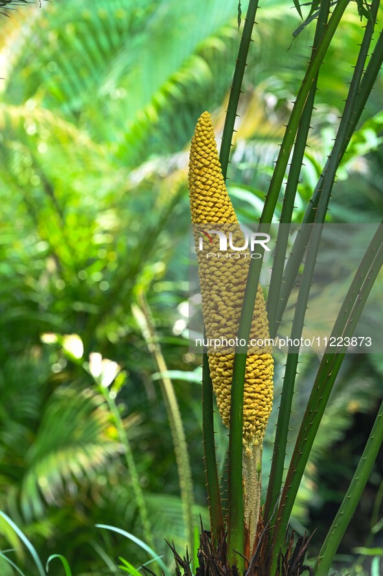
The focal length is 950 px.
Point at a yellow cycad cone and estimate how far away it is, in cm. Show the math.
Position in the image: (227, 306)
Opposite edges: (201, 115), (253, 537)
Apparent size = √((253 − 201)² + (537 − 115)²) = 425 px
Actual size ≈ 54.0 cm
Distance from the camera = focal length × actual size / apparent size = 950 × 54.0 / 425 = 120.7 cm
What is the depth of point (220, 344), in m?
1.198
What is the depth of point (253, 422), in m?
1.210
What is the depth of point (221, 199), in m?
1.216
